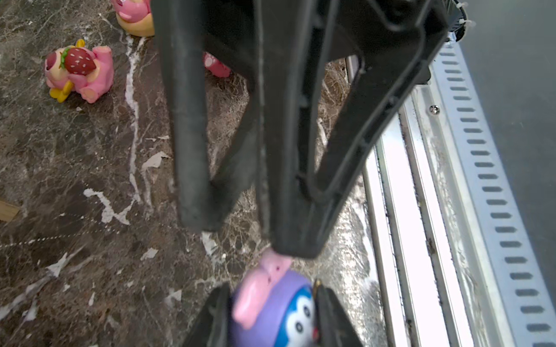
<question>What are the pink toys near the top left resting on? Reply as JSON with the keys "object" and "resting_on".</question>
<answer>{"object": "pink toys", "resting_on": "brown marbled surface"}</answer>
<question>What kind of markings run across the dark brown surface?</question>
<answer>Pale, irregular veins and patches like those in marble run across it.</answer>
<question>Depth to the spot at pixel (408, 192), please. [centimetres]</question>
<answer>It's about 25.8 centimetres away.</answer>
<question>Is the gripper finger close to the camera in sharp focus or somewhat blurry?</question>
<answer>The gripper finger close to the camera looks somewhat blurry.</answer>
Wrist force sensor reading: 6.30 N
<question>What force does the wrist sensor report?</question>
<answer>6.30 N</answer>
<question>Taking 4.3 centimetres as the threshold, is the spot at pixel (264, 56) beyond it from the camera? Return a boolean.</question>
<answer>True</answer>
<question>When you look at this picture and think about how far things are from the camera, which would you say is nearer, the small round purple-and-blue toy @ (272, 333) or the spot at pixel (376, 194)?</question>
<answer>The small round purple-and-blue toy @ (272, 333), by the look of it.</answer>
